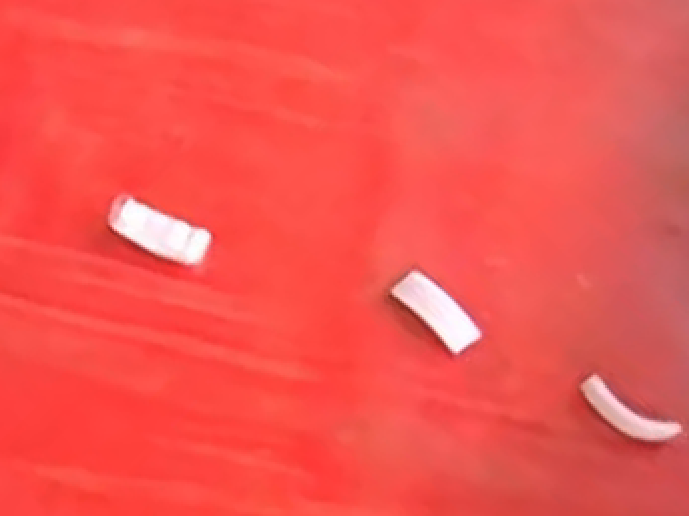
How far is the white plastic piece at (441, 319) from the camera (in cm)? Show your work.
Endpoints: (399, 278), (473, 347)
True size ≈ 3.8 cm
Apparent size = √((473 − 399)² + (347 − 278)²) = 101 px
Focal length ≈ 1360 px
Distance = focal length × true size / apparent size = 1360 × 3.8 / 101 = 51.2 cm
